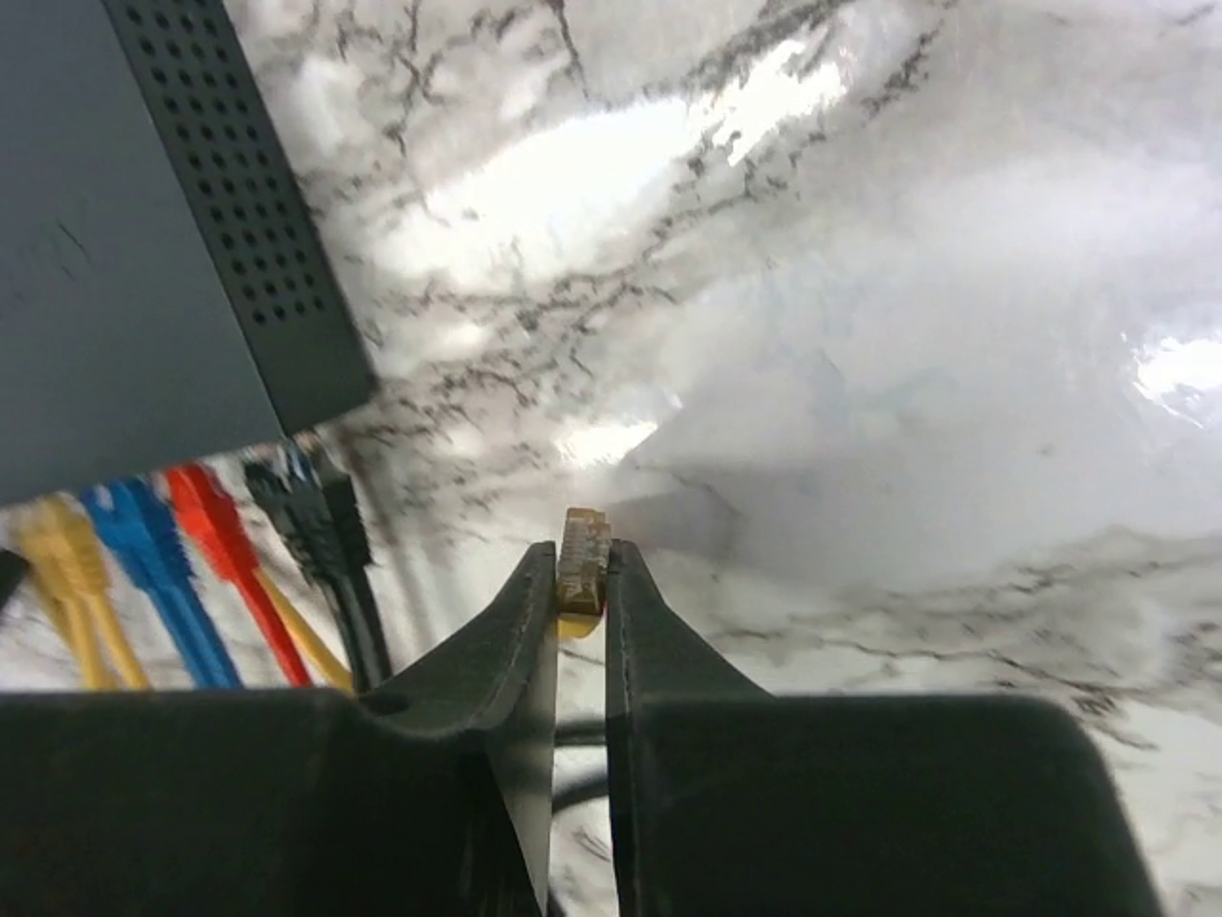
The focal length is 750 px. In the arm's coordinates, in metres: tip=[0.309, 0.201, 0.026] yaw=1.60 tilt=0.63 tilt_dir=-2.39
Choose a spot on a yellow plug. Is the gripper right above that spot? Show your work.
Yellow plug: at (583, 539)
Going straight down, the gripper lands at: (586, 560)
Error right in the image ~ -0.001 m
Error up in the image ~ 0.005 m
Image right, in the arm's axes = (cos(yaw), sin(yaw)) = (cos(1.60), sin(1.60)) = (-0.029, 1.000)
Image up, in the arm's axes = (-sin(yaw), cos(yaw)) = (-1.000, -0.029)
Move = error right * image right + error up * image up = -0.001 * (-0.029, 1.000) + 0.005 * (-1.000, -0.029) = (-0.005, -0.001) m
Target = tip + move = (0.309, 0.201) + (-0.005, -0.001) = (0.304, 0.200) m
Distance to move = sqrt((-0.005)**2 + (-0.001)**2) = 0.005 m
Lined up (within 0.02 m)? 0.005 < 0.02, so yes
